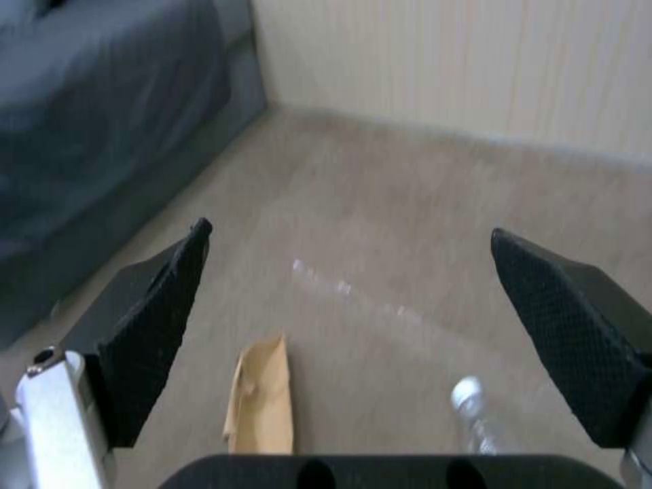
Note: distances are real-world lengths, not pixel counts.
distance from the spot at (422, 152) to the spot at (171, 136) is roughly 0.55 m
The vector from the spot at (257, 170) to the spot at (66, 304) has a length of 0.44 m.
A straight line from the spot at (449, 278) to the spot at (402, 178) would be 0.23 m long.
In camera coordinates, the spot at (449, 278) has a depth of 0.51 m.
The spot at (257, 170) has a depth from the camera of 0.81 m.
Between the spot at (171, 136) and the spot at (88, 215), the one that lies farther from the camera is the spot at (171, 136).
